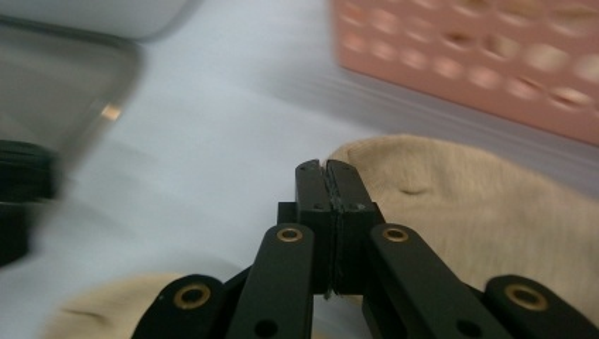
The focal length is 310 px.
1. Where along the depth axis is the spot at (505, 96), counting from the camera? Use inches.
5.1 inches
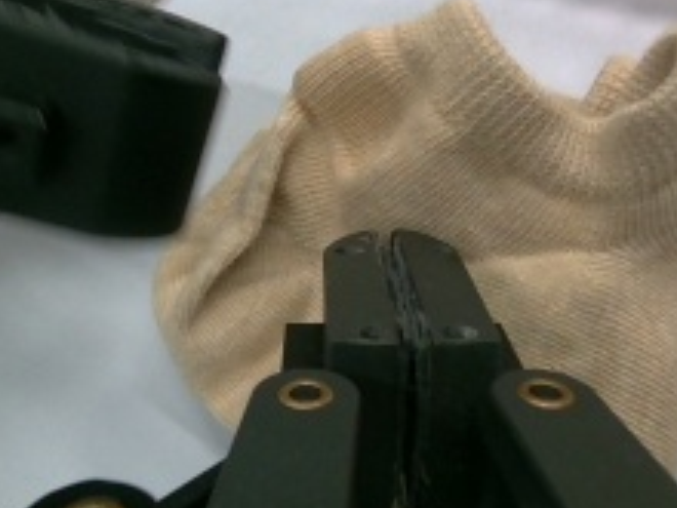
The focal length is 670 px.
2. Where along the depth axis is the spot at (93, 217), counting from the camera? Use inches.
3.7 inches
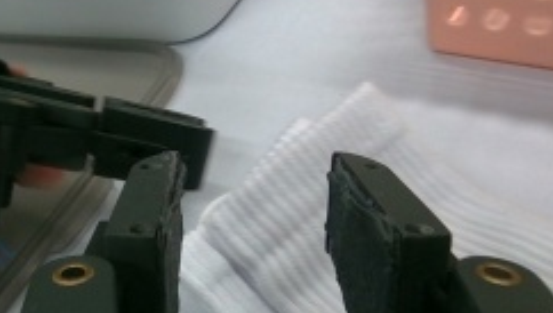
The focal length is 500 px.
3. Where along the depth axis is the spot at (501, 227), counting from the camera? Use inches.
6.1 inches
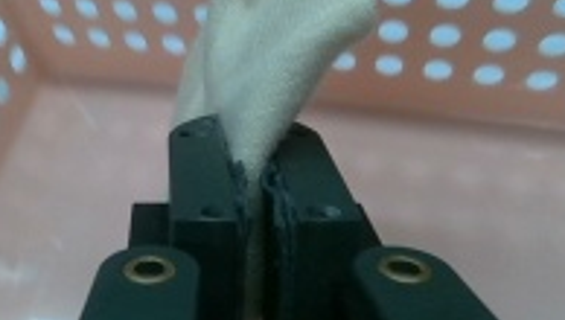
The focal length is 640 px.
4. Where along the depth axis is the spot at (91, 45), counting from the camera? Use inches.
9.1 inches
